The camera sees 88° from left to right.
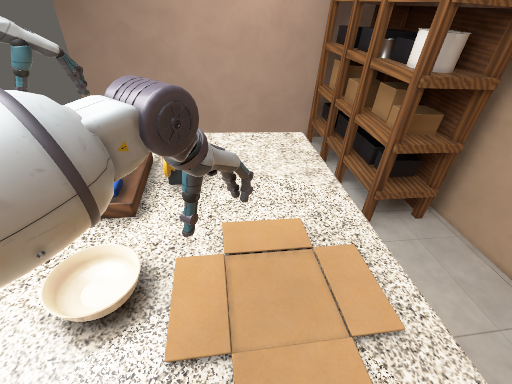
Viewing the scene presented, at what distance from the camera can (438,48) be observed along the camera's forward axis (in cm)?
157.1

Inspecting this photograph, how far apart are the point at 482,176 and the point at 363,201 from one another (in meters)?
0.918

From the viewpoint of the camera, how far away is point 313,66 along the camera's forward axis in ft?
10.744

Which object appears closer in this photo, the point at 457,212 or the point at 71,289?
the point at 71,289

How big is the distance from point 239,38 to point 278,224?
9.525 feet

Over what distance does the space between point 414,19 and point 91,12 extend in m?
3.074

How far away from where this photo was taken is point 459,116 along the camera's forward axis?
1.979 meters

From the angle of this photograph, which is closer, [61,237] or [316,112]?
[61,237]

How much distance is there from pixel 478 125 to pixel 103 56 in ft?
11.899

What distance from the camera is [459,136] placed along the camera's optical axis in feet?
6.461

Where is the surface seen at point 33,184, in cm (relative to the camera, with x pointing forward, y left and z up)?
(18.2, 15.3, 0.5)

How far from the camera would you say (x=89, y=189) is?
217 millimetres

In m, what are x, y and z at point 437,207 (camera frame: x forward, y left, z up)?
(2.531, -1.726, -0.147)

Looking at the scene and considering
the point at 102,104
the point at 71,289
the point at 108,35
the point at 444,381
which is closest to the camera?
the point at 102,104

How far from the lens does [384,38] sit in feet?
7.139

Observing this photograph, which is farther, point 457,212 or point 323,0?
point 323,0

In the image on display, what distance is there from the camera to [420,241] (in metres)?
2.194

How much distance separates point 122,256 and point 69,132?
43.6 cm

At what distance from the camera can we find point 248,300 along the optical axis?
537 mm

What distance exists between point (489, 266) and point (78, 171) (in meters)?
2.692

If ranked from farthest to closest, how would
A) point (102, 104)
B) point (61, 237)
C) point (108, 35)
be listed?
point (108, 35) → point (102, 104) → point (61, 237)

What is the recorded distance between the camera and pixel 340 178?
110.96 inches

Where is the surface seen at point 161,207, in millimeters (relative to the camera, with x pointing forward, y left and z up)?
(766, 272, -45)
